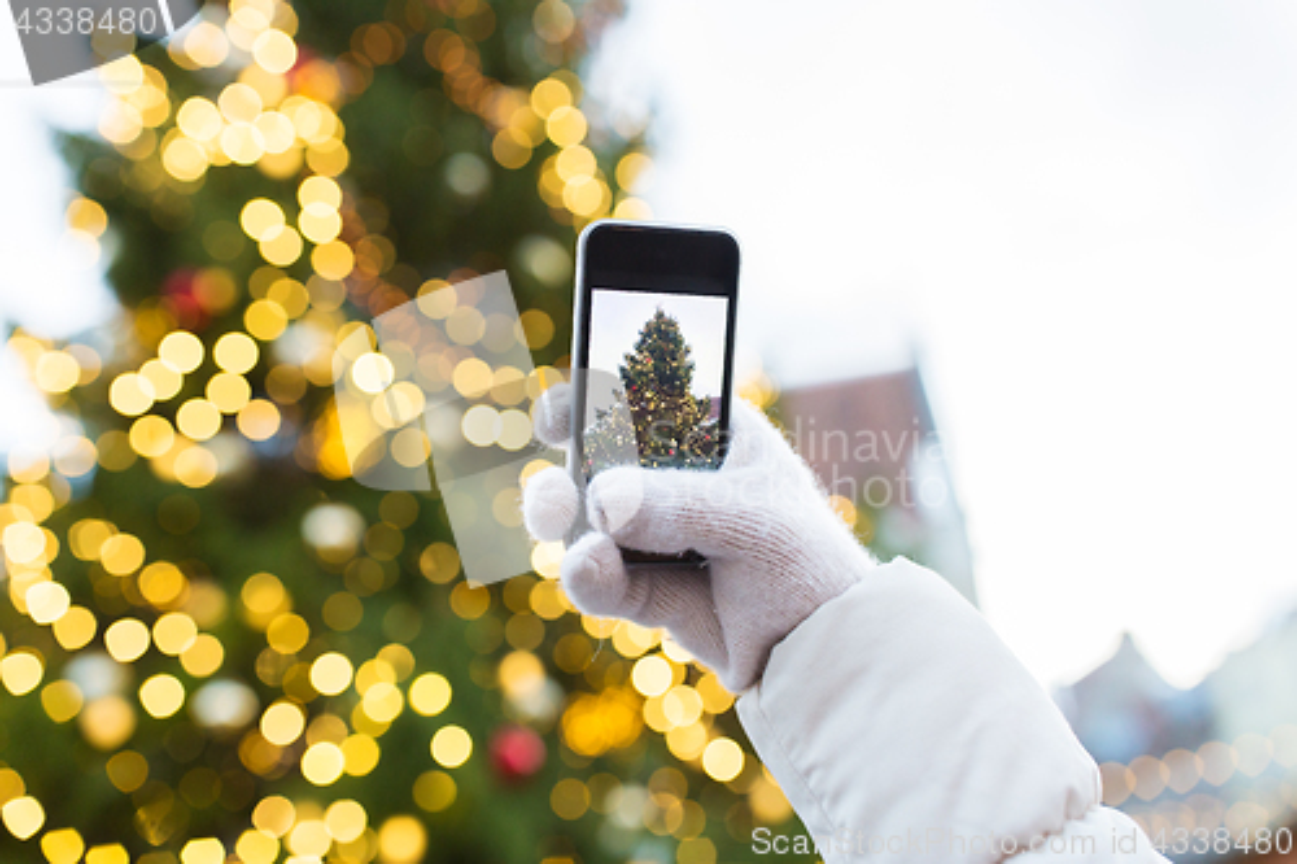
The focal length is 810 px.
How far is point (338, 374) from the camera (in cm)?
44.6
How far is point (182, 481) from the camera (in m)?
0.428
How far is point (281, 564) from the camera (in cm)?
42.6
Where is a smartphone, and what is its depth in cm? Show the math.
Pixel: (652, 351)
Opposite edges: (634, 564), (662, 224)
Apparent span = sqrt((662 - 634)^2 + (564 - 224)^2) = 341 px
Actual span ≈ 12.7 cm
Depth = focal length * actual span / apparent span = 810 * 12.7 / 341 = 30.2 cm
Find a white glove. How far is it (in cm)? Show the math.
Pixel: (709, 520)
Opposite edges: (525, 494), (854, 582)
Apparent span = sqrt((854 - 525)^2 + (582 - 494)^2) = 341 px
Actual span ≈ 11.6 cm
Depth = focal length * actual span / apparent span = 810 * 11.6 / 341 = 27.6 cm
